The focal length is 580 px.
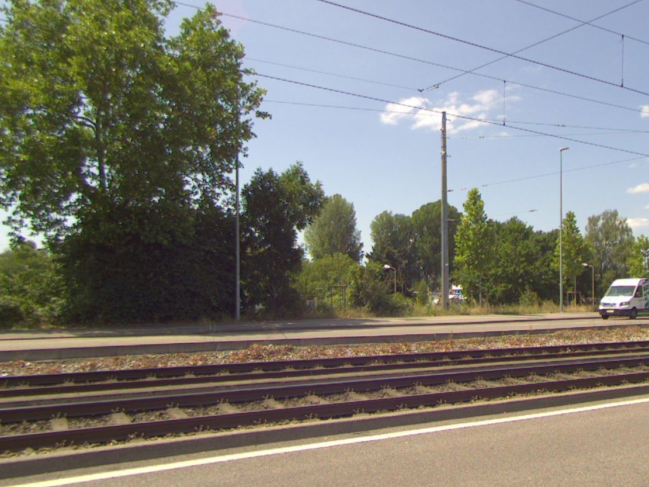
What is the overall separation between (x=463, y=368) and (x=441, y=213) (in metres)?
26.7

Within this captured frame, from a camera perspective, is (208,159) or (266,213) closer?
(266,213)

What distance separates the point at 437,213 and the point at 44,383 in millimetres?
29891

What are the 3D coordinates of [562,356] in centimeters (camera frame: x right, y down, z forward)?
(516, 234, 1201)

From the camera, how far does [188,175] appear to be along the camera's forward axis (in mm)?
28510

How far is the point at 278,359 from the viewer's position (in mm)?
11698

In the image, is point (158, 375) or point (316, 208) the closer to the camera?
point (158, 375)

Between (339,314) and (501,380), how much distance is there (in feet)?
64.5

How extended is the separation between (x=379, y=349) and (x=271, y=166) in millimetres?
18485

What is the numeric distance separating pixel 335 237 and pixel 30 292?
49.7ft

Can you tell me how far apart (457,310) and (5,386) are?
29.4 metres

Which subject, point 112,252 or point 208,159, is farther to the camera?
point 208,159

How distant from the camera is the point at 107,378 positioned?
32.5 ft

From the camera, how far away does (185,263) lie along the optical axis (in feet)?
86.1

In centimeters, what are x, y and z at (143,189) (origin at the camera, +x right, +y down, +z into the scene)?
(-728, -205, 2411)

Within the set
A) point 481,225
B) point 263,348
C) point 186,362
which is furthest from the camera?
point 481,225

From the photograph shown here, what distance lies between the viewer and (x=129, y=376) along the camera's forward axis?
33.5 ft

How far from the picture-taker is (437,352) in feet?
44.1

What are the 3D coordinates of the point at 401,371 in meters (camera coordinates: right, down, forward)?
(1.35, 2.14, 9.85)

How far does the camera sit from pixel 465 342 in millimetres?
15037

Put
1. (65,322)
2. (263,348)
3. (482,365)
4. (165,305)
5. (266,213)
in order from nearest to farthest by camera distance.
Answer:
(482,365) → (263,348) → (65,322) → (165,305) → (266,213)

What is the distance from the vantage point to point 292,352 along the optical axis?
12.7m

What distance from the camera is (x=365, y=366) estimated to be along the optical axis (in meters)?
10.1
